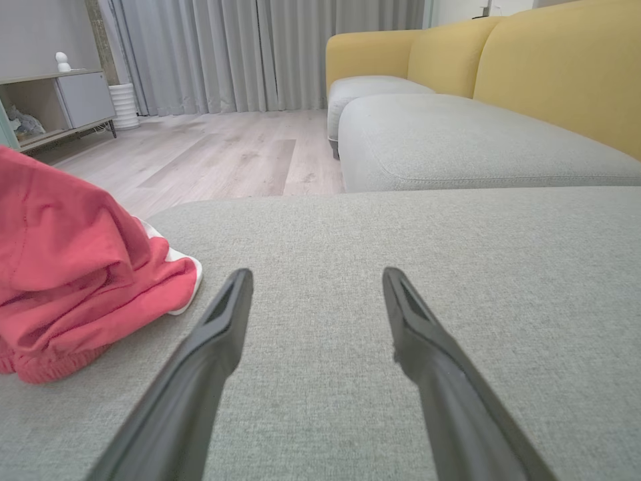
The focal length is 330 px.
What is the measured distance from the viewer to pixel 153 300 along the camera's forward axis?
21.2 centimetres

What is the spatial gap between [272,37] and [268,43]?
0.232 ft

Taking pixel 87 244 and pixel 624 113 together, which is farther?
pixel 624 113

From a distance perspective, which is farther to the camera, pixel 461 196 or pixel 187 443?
pixel 461 196

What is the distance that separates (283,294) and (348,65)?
2899mm

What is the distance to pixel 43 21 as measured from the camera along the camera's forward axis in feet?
7.391

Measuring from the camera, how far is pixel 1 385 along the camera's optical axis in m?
0.196

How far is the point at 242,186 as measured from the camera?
154.3 cm

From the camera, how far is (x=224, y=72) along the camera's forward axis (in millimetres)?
3347

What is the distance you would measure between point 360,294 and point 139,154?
230.4 centimetres

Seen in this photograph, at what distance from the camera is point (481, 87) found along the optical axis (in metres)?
1.443

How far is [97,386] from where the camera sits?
186mm

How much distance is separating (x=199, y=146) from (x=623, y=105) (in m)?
2.144

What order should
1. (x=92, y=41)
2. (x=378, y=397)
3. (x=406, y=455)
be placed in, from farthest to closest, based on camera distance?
1. (x=92, y=41)
2. (x=378, y=397)
3. (x=406, y=455)

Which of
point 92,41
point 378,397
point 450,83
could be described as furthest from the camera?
point 92,41

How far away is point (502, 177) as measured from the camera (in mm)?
590

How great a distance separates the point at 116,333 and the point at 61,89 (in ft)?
8.434

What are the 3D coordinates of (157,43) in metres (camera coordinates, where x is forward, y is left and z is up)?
(3.204, 1.607, 1.940)

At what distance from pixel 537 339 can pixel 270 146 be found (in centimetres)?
213.2

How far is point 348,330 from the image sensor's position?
21.1 cm

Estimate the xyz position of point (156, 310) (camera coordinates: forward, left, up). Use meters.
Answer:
(0.209, 0.107, -0.046)

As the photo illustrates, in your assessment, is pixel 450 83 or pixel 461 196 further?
pixel 450 83

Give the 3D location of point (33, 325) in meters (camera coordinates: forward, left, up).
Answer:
(0.167, 0.155, -0.046)
